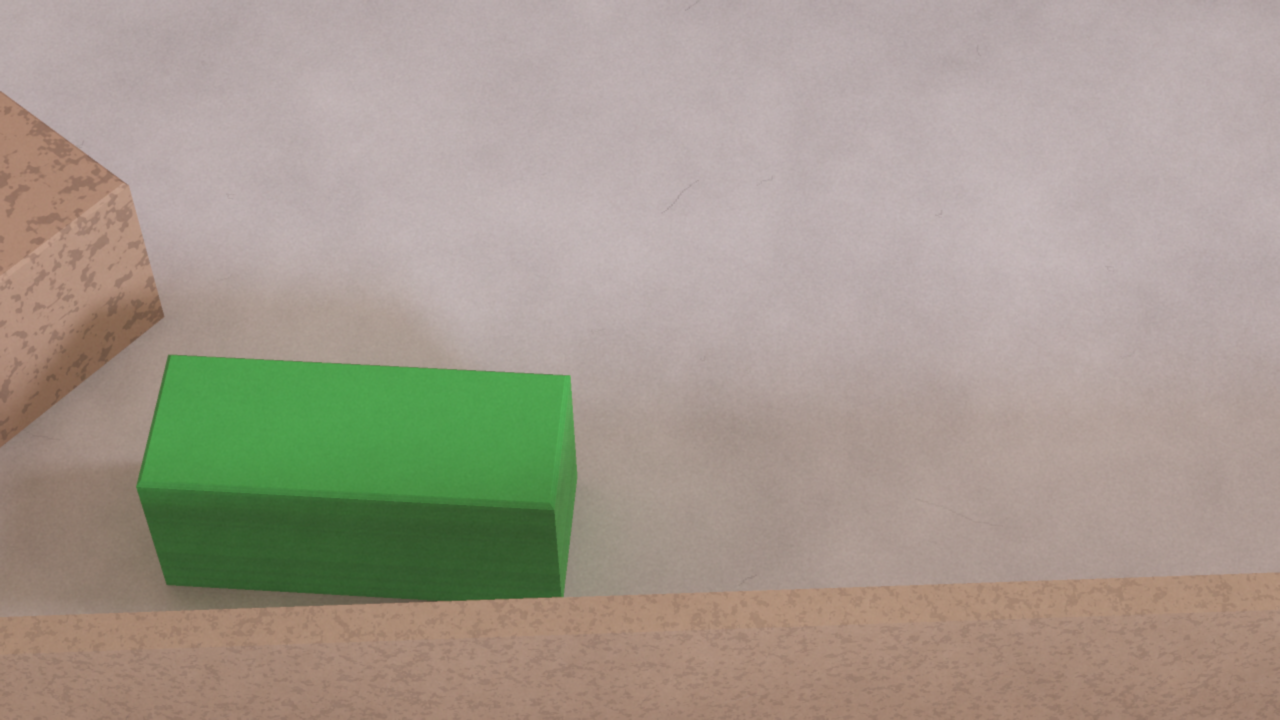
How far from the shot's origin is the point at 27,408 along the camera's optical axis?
557 millimetres

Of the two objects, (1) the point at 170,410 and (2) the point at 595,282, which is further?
(2) the point at 595,282

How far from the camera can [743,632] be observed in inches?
17.33

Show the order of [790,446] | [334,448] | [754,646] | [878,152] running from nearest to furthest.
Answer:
[754,646] → [334,448] → [790,446] → [878,152]

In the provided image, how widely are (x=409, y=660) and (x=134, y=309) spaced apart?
0.157 meters

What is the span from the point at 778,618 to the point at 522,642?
1.75 inches

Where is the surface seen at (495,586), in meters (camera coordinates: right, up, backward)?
(-0.030, -0.047, -0.524)

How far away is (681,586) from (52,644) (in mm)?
144

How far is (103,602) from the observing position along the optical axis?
0.533m

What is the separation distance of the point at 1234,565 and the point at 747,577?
10.2cm

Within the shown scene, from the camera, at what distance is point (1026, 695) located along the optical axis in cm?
46.0

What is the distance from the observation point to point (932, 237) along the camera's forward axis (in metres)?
0.589

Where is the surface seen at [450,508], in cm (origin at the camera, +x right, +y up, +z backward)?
(-3.7, -2.9, -50.3)

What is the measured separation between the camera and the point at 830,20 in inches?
24.92

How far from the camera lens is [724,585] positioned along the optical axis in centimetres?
53.3

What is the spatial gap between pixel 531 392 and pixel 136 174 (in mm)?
142

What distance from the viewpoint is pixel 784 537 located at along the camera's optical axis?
0.540 meters

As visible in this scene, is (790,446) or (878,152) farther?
(878,152)

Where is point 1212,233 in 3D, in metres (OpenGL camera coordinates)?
(0.132, 0.029, -0.589)

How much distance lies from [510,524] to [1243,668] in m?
0.145

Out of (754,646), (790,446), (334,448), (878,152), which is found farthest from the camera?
(878,152)

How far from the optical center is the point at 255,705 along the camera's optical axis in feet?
1.493

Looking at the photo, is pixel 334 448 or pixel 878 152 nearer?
pixel 334 448
